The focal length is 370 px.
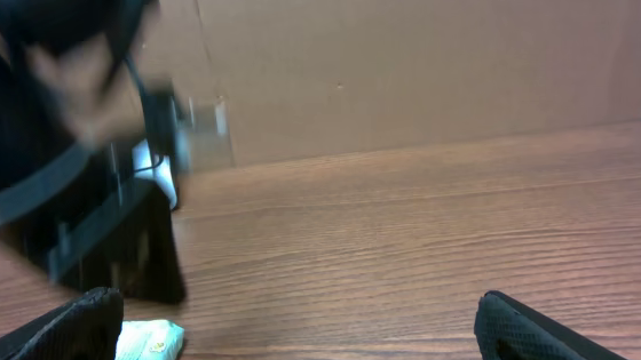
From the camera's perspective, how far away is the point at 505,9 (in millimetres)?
528

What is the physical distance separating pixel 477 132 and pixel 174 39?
1.647 feet

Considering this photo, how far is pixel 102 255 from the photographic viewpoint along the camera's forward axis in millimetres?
164

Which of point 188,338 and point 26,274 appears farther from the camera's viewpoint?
point 26,274

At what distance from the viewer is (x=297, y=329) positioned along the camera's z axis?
317mm

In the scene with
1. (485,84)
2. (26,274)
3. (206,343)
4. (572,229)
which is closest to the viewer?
(206,343)

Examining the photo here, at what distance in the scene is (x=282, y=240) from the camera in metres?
0.435

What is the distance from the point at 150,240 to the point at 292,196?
0.340m

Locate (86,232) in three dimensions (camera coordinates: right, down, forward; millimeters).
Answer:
(-108, 24, 164)

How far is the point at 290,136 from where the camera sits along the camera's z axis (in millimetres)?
624

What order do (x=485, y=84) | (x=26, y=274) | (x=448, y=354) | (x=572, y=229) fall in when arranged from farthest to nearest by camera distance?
(x=485, y=84) → (x=26, y=274) → (x=572, y=229) → (x=448, y=354)

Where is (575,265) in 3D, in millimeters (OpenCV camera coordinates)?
(229, 77, 346)

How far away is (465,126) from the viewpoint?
611 millimetres

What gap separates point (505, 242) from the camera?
38.6 centimetres

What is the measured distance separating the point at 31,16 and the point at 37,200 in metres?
0.076

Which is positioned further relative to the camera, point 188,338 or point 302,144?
point 302,144

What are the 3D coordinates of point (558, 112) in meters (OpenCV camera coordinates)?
(0.372, -0.106, 0.598)

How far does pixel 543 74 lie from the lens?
570 mm

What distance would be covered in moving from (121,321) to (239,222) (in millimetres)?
392

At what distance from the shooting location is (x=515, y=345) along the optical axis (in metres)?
0.081

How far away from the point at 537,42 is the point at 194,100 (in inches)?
20.82

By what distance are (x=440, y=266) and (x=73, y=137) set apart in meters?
0.322

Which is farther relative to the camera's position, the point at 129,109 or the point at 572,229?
the point at 129,109
